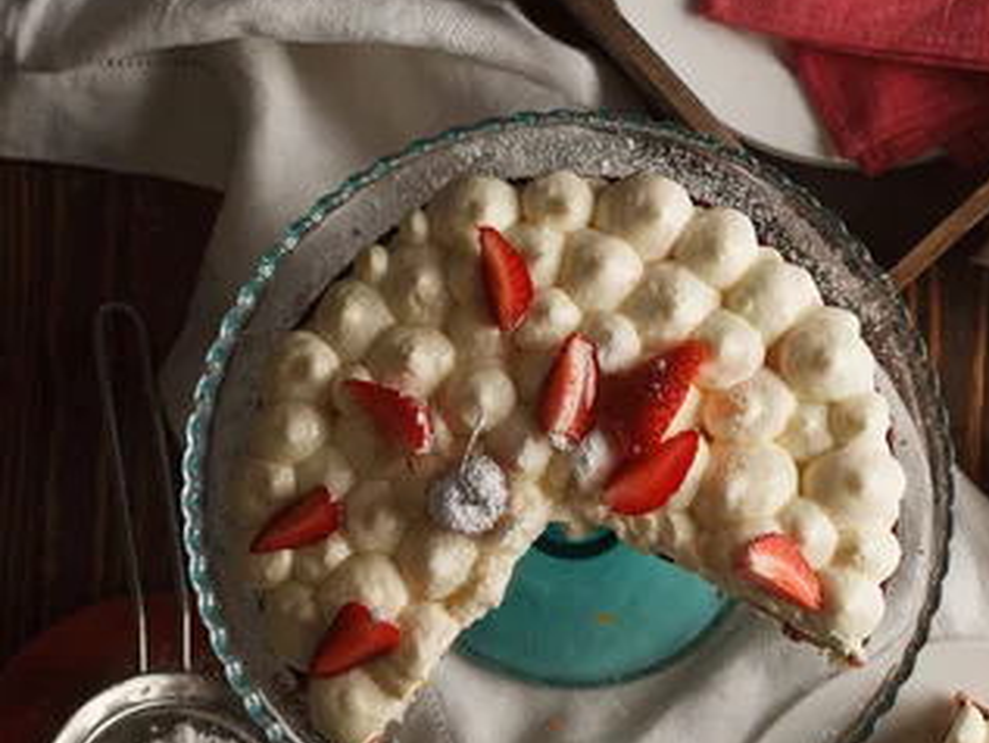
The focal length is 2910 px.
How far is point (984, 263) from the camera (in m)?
1.274
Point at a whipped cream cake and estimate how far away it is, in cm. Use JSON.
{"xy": [560, 429], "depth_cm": 109.0}
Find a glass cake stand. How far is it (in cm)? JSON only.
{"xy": [578, 619], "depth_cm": 125.5}
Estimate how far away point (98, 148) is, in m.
1.272
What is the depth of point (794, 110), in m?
1.230
